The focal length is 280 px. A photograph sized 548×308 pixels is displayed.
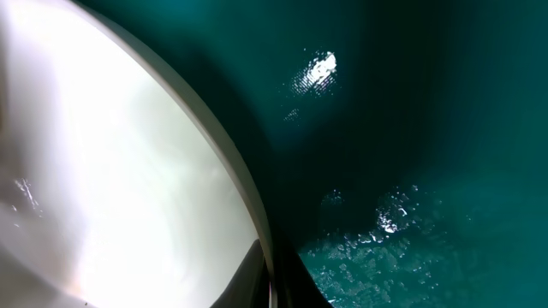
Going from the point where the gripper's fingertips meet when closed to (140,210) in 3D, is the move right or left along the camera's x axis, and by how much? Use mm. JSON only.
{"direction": "left", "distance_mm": 51}

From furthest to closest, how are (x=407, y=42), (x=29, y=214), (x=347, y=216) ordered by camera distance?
(x=29, y=214) → (x=347, y=216) → (x=407, y=42)

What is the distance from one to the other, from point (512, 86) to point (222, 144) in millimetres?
75

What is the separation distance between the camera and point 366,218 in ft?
0.286

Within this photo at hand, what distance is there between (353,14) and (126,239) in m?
0.120

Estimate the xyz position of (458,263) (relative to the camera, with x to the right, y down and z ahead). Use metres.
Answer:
(0.057, 0.034, 0.084)

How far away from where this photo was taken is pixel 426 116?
0.070 meters

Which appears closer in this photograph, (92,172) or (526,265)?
(526,265)

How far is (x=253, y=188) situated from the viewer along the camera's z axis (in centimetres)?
9.2

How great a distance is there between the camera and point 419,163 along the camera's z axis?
75mm

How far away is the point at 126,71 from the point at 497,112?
0.102m

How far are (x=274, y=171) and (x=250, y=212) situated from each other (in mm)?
16

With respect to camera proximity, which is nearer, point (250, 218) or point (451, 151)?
point (451, 151)

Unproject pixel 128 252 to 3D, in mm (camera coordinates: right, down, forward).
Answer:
(-63, 44, 121)

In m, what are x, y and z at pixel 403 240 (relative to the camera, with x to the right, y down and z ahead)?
(0.041, 0.028, 0.087)

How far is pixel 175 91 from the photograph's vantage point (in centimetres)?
8.3

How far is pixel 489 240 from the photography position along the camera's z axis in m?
0.078

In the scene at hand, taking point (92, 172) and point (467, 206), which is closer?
point (467, 206)

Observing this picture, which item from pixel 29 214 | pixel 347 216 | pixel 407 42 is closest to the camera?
pixel 407 42

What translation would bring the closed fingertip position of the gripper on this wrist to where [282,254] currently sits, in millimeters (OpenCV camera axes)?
(3, -6, -16)

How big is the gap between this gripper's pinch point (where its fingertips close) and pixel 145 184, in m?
0.053

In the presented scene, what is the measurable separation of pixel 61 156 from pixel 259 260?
0.091m

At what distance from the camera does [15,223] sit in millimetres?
130

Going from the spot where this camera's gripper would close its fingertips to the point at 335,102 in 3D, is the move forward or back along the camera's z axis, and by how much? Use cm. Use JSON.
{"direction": "back", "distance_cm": 2.0}

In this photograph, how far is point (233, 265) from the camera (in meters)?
0.107

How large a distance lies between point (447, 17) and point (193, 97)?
2.66 inches

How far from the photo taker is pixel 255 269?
7.0cm
